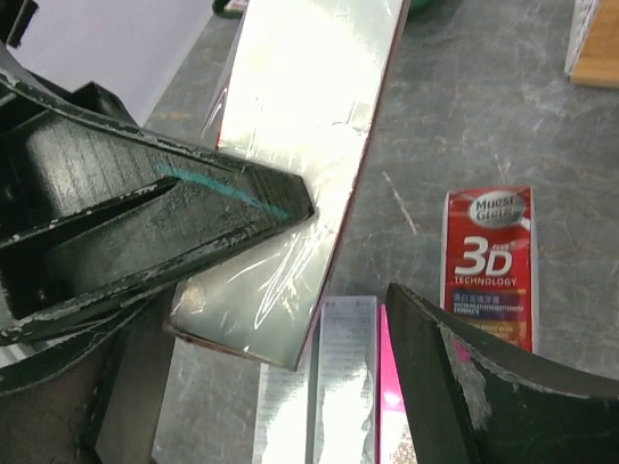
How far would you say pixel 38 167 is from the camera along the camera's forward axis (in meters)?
0.12

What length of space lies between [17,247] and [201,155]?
0.06 m

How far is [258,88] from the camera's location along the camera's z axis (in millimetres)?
121

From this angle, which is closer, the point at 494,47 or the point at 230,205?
the point at 230,205

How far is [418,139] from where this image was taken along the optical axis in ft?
1.34

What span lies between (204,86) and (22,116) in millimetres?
467

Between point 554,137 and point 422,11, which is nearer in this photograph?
point 554,137

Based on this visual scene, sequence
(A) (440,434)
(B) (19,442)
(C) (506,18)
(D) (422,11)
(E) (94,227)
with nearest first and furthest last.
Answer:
(B) (19,442) → (A) (440,434) → (E) (94,227) → (C) (506,18) → (D) (422,11)

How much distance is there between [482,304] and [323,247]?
0.705ft

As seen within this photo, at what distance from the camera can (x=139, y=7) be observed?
60.1 centimetres

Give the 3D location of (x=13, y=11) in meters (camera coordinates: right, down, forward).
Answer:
(-0.123, -0.091, 0.177)

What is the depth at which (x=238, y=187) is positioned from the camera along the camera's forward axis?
119 millimetres

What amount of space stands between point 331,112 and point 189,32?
0.58 m

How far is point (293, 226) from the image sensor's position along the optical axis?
0.396 feet

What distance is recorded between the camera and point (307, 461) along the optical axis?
311 mm

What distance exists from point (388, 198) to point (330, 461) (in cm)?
21.7

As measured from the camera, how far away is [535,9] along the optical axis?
0.41 metres

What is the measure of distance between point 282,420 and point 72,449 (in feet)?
0.90

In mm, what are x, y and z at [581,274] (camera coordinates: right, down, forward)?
(190, 29, 317)

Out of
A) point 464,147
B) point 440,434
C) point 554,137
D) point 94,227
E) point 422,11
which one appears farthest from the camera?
point 422,11

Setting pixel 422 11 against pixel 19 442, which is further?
pixel 422 11

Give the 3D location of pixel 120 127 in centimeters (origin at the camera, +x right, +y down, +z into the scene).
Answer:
(-5.2, -2.9, 12.0)

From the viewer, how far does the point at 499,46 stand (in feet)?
1.34
